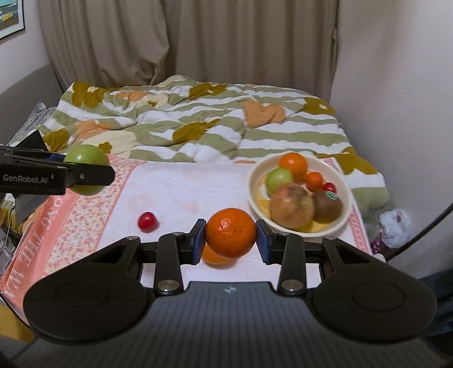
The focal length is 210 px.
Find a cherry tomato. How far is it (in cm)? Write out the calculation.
Location: (147, 221)
Edge pixels: (141, 214), (153, 231)
Size in the image = √((153 − 141)² + (231 − 214)²) = 21 px
Actual size ≈ 3.4 cm
Distance from the camera = focal length × actual size / size in the image = 210 × 3.4 / 21 = 34.0 cm
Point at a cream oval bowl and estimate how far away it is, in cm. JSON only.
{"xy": [344, 218], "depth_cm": 30.9}
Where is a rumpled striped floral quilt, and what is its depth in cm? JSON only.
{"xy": [198, 124], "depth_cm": 90.5}
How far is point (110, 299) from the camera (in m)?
0.045
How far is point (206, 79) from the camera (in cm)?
142.3
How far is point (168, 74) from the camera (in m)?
1.338
